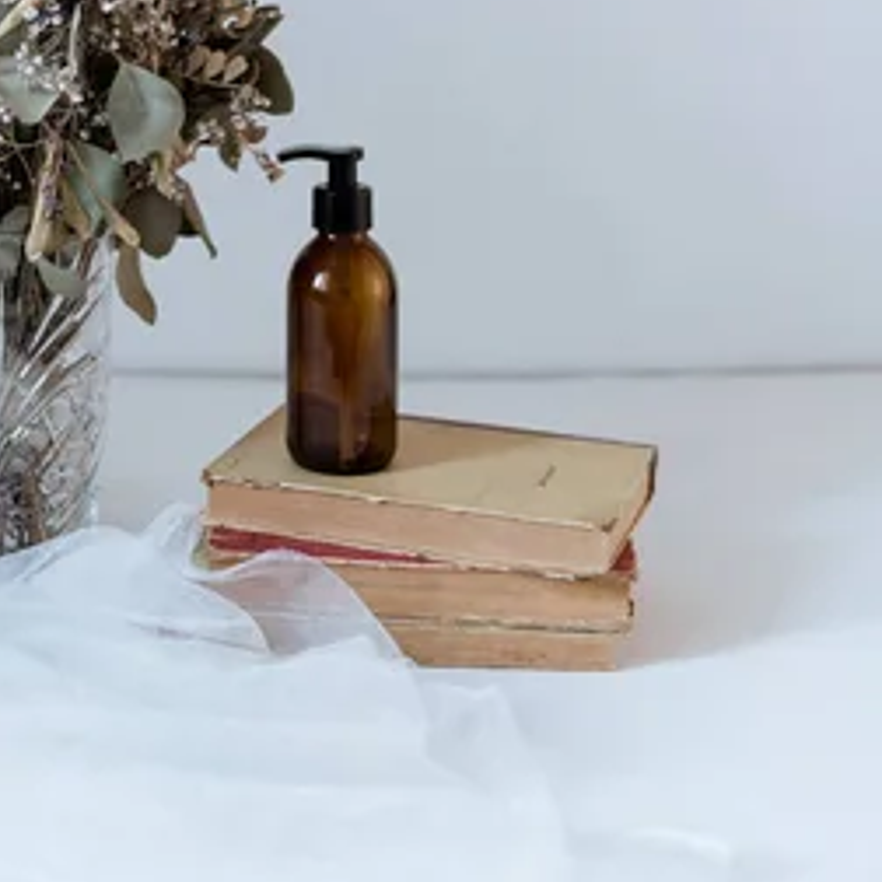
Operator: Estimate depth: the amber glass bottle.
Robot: 168 cm
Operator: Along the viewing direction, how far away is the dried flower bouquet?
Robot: 160 cm
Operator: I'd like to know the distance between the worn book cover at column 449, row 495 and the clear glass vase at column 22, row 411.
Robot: 21 cm
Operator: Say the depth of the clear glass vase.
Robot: 168 cm
